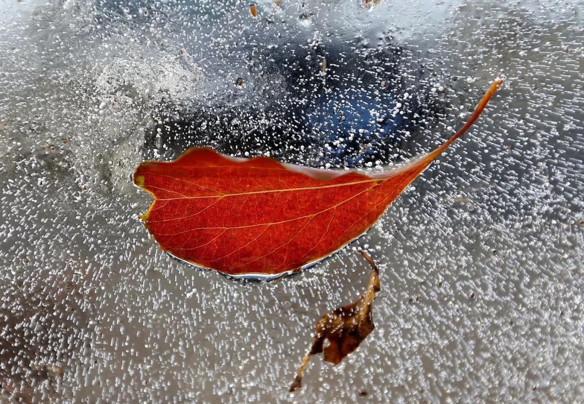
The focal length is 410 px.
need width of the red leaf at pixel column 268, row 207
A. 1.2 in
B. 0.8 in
B
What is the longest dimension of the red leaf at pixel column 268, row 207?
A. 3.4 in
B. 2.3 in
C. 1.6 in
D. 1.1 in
B
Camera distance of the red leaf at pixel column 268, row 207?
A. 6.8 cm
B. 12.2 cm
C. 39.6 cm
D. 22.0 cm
A
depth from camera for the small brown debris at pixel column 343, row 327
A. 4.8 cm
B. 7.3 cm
B
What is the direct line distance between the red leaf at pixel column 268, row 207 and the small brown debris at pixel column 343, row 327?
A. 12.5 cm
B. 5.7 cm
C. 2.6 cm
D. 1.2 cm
C
